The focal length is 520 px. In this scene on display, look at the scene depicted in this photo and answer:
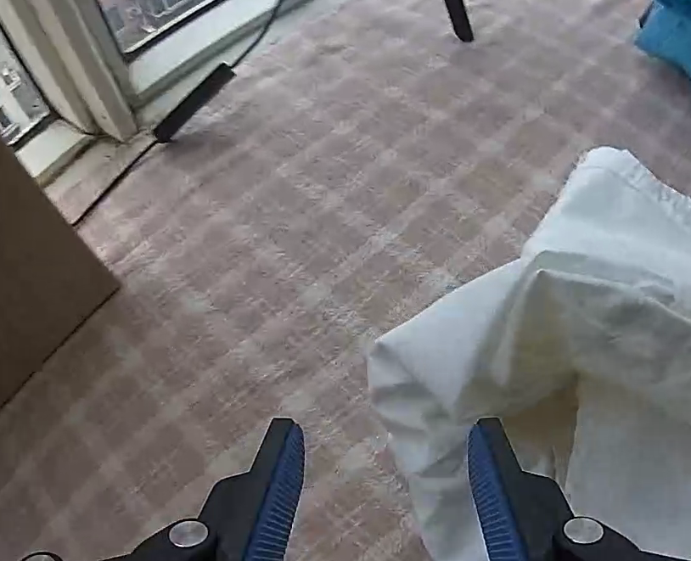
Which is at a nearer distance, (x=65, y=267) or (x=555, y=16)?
(x=65, y=267)

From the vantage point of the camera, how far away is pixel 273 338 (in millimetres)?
280

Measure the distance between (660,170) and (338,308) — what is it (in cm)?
23.6

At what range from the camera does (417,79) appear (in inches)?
14.37

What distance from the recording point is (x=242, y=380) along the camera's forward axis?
271 millimetres

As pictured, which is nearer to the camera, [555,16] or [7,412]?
[7,412]

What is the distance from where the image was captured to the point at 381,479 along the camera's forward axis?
0.238 meters

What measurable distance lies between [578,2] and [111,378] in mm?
490

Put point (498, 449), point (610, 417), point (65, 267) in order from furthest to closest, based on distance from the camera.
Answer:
point (65, 267) > point (610, 417) > point (498, 449)

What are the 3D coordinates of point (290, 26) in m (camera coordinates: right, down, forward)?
(-0.050, -0.218, 0.411)

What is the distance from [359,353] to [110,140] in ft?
0.859

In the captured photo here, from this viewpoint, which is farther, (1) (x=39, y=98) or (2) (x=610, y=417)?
(1) (x=39, y=98)

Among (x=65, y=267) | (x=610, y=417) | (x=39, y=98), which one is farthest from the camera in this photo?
(x=39, y=98)

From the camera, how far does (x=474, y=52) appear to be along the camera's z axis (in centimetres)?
37.4

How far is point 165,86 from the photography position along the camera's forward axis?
376 mm

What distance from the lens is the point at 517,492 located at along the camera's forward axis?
85 mm

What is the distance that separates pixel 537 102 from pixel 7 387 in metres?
0.409

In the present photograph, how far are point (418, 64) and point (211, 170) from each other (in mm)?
174

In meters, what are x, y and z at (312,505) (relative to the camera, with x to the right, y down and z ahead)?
(-0.017, 0.108, 0.235)

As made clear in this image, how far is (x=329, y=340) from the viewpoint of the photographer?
0.905 feet

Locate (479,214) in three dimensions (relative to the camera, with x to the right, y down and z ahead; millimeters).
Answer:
(80, -40, 307)

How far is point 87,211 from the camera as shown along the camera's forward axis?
341mm

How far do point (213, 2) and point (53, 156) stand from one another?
20.0cm
